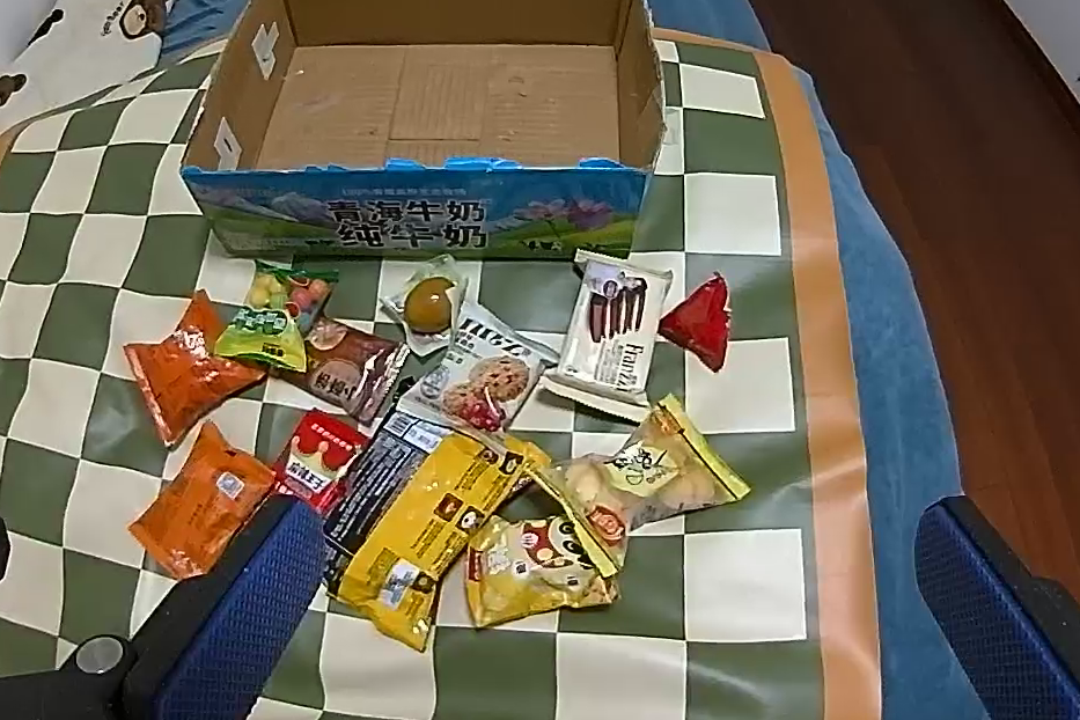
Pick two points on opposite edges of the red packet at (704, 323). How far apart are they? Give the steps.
Actual size ≈ 5.1 cm
Endpoints: (687, 349), (727, 291)
Size in the image = √((727 - 687)² + (349 - 291)²) = 70 px
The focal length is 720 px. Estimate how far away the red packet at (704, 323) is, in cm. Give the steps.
Distance = focal length · actual size / size in the image = 720 · 5.1 / 70 = 52.5 cm
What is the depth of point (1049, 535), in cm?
115.5
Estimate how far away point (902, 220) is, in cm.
154.2
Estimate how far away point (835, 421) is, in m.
0.477
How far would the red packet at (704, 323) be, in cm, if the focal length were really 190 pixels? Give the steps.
Distance = focal length · actual size / size in the image = 190 · 5.1 / 70 = 13.8 cm
